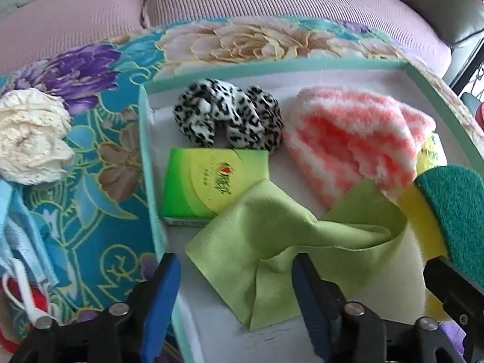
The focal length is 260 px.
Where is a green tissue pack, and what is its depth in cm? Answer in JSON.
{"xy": [214, 185], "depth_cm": 15.4}
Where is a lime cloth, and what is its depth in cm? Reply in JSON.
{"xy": [291, 245], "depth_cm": 13.9}
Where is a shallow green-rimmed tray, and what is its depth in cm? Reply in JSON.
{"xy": [146, 155], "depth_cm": 16.1}
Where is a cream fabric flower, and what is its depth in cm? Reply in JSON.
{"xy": [21, 141], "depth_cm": 14.4}
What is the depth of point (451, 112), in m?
0.198
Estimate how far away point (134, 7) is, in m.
0.396
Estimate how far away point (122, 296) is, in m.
0.145
